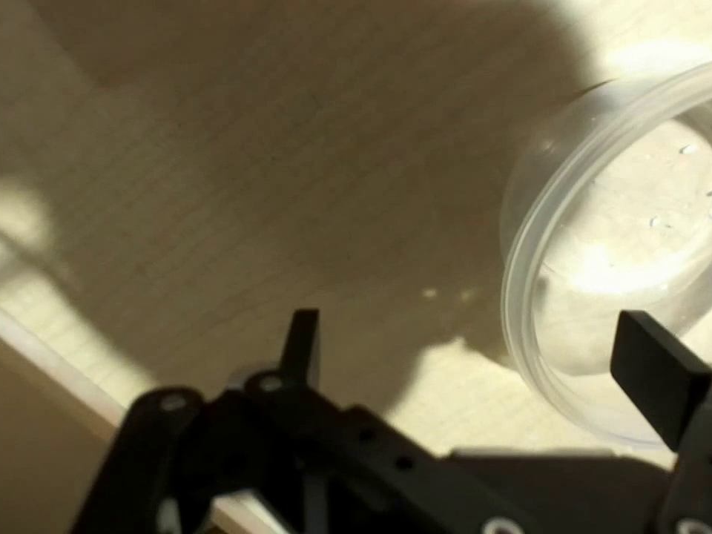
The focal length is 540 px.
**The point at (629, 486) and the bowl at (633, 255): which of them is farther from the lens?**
The bowl at (633, 255).

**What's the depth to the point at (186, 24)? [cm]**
I'd say 19 centimeters.

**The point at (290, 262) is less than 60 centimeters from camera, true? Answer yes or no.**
Yes.

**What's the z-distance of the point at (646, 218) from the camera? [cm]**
Estimated at 24 centimeters.

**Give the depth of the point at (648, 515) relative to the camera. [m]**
Depth: 0.08 meters.

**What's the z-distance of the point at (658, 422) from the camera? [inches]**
It's about 5 inches away.

